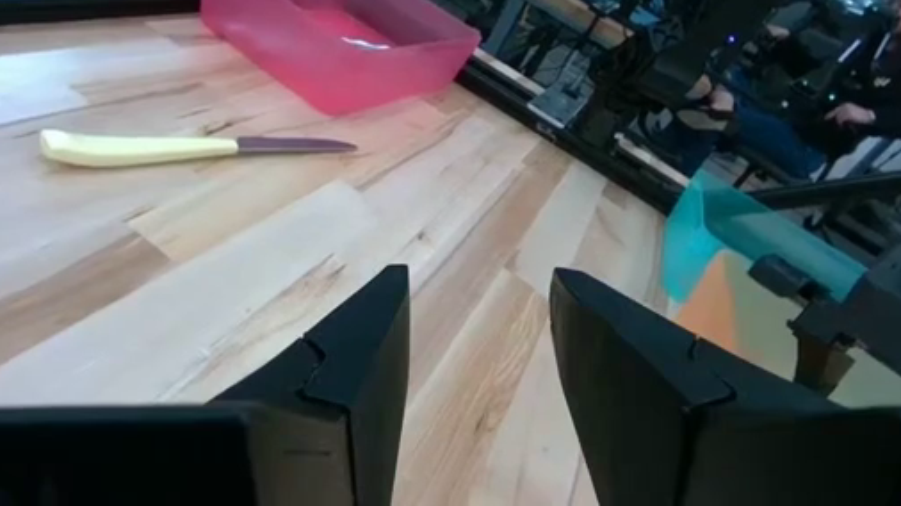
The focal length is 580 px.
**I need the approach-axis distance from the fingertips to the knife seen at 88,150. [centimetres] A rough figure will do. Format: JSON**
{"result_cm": 20}

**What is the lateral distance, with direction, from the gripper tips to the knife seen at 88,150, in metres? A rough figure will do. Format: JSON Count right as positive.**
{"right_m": -0.19}

